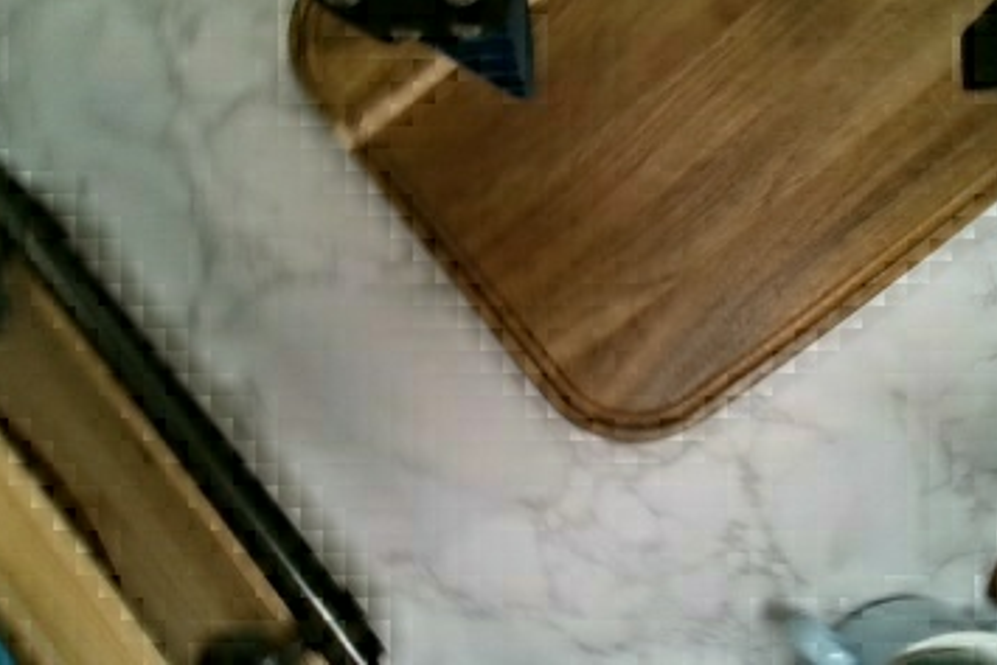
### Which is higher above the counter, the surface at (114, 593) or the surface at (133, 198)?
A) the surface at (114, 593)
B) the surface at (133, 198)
A)

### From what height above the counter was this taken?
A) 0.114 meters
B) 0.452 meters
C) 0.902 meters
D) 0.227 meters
B)

